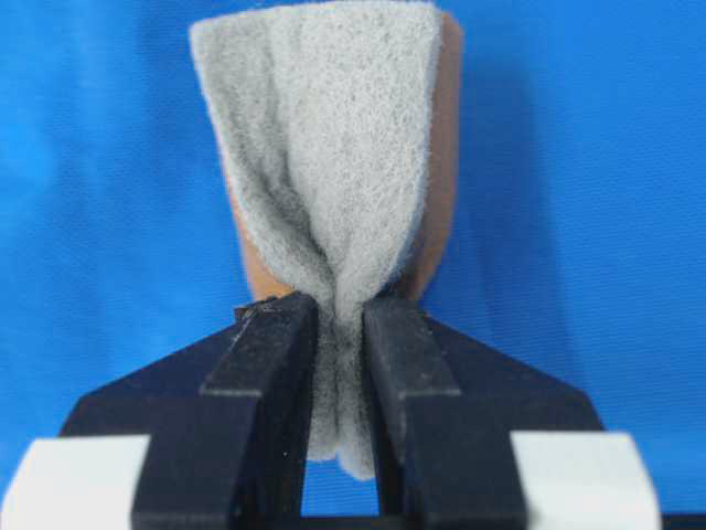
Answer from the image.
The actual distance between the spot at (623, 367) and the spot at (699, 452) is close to 26 millimeters.
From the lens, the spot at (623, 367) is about 170 millimeters away.
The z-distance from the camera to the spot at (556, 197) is 173 millimeters.
